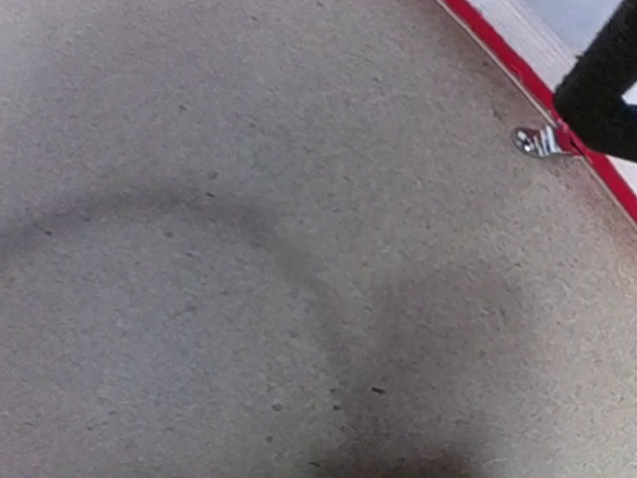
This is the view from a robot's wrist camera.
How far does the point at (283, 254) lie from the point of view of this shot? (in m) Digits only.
0.119
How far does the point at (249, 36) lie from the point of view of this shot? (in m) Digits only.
0.132
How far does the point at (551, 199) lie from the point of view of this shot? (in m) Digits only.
0.127
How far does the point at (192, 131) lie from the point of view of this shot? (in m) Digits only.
0.125
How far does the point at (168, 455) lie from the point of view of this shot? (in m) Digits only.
0.106
